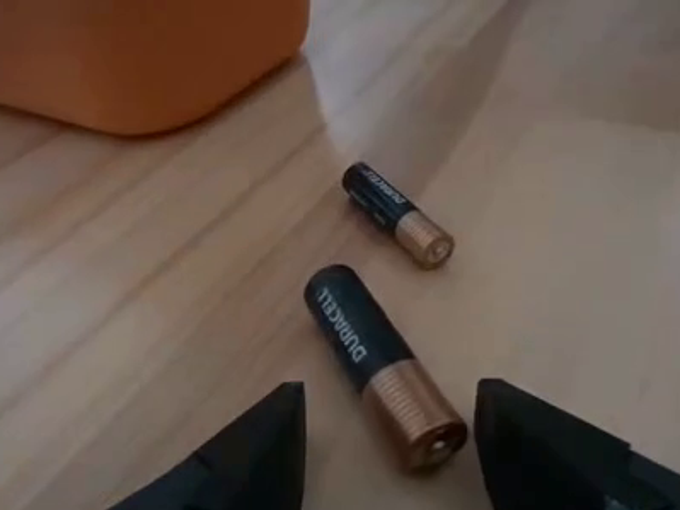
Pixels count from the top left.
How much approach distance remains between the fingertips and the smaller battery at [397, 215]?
49 millimeters.

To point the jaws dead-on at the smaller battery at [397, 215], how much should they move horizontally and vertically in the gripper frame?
Right: 6 millimeters, up: 29 millimeters.

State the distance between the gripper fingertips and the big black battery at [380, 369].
10 millimeters.

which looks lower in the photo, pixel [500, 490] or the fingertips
Pixel [500, 490].

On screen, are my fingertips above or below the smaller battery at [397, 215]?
Below.

